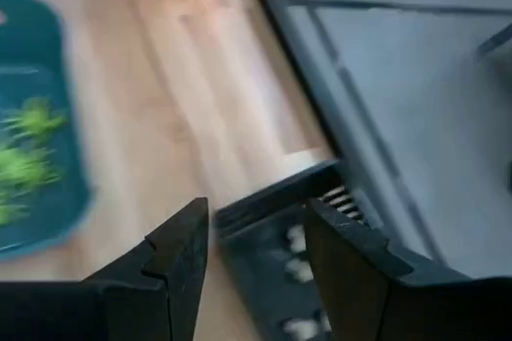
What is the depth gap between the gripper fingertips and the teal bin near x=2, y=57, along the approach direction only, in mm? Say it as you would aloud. one hundred thirty millimetres
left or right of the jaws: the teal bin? left
